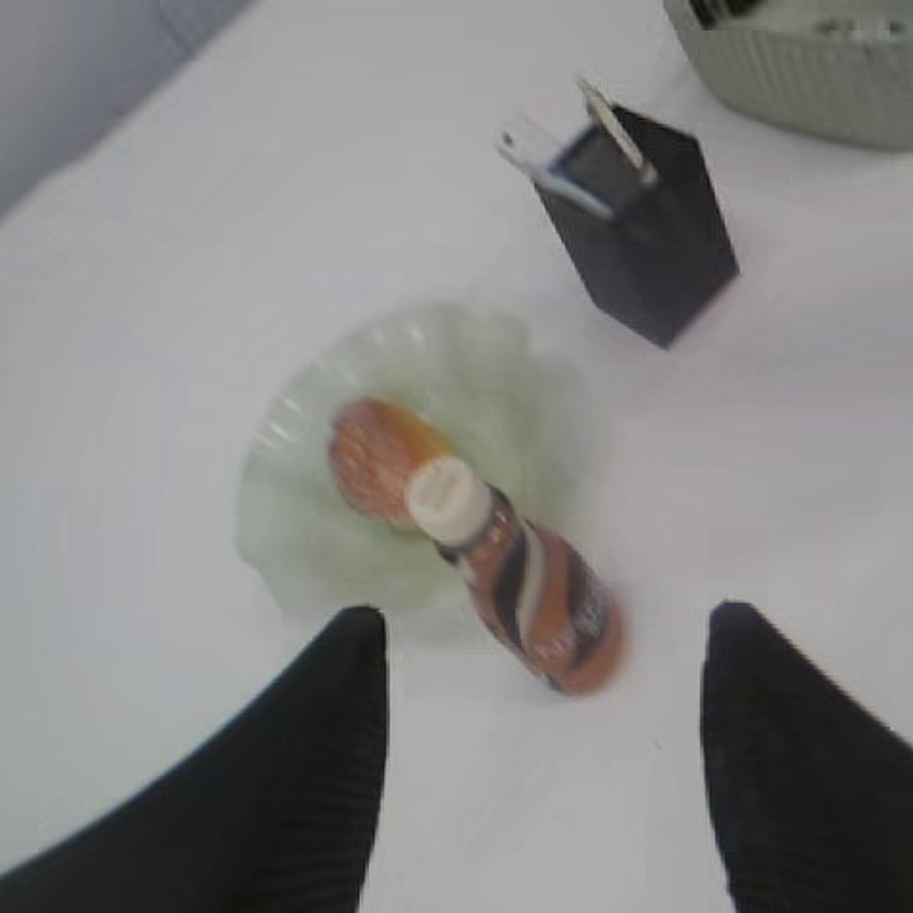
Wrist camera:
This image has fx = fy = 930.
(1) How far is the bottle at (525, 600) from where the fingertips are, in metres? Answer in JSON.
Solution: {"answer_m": 0.296}
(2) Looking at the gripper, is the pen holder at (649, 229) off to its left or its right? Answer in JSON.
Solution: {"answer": "right"}
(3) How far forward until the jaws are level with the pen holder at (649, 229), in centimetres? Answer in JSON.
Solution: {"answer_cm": 42.7}
